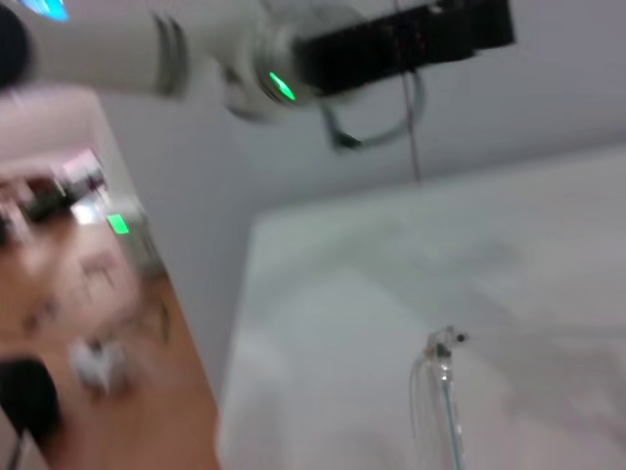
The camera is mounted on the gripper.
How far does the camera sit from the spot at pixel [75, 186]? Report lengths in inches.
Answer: approx. 116.7 in
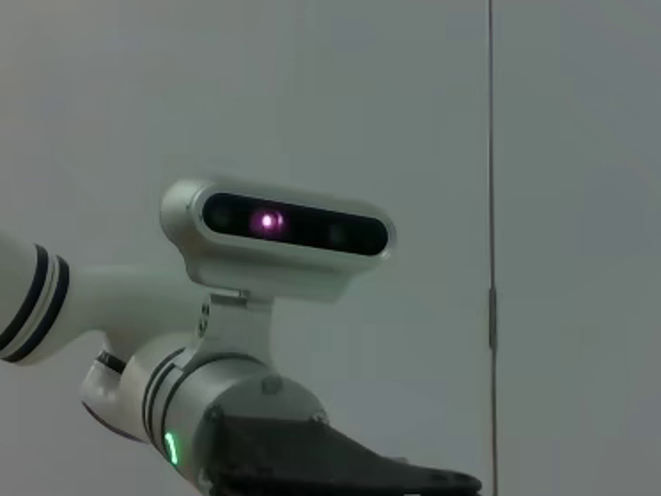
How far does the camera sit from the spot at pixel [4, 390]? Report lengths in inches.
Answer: approx. 30.7 in
